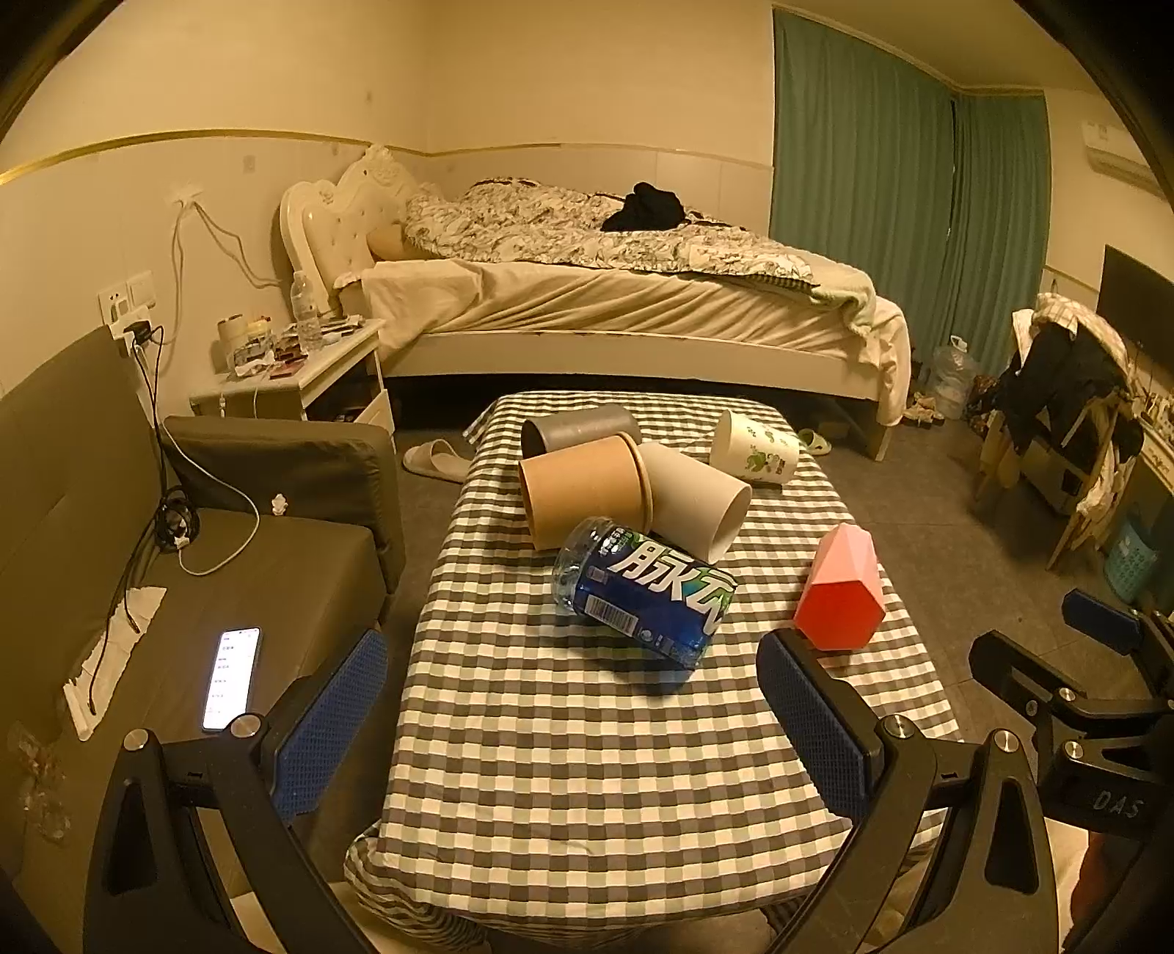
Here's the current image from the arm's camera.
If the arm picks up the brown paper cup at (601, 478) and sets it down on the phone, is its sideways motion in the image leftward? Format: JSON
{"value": "yes"}
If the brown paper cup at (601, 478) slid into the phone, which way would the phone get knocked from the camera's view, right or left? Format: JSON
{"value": "left"}
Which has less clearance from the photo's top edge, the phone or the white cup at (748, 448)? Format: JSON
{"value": "the white cup"}
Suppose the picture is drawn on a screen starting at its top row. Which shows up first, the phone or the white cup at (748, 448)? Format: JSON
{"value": "the white cup"}
